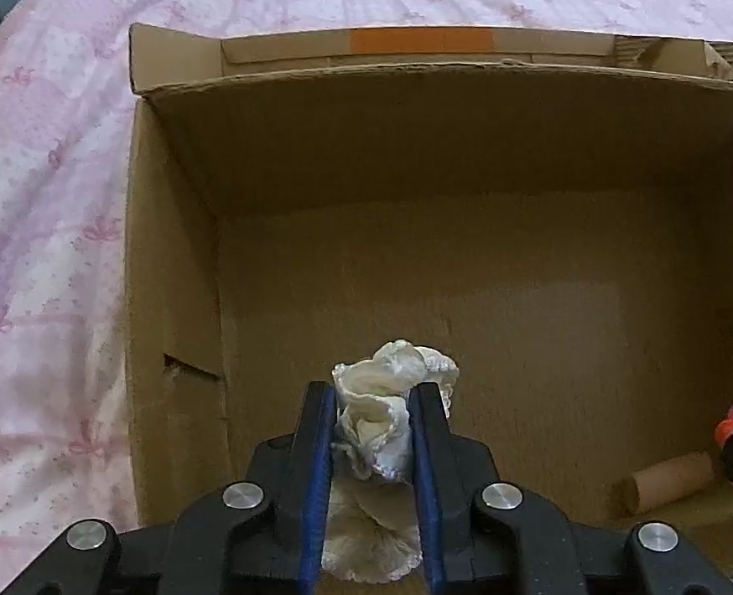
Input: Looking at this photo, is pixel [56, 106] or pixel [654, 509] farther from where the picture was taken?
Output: pixel [56, 106]
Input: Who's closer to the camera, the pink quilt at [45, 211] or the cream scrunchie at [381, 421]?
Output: cream scrunchie
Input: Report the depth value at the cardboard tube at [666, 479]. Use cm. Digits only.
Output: 21.3
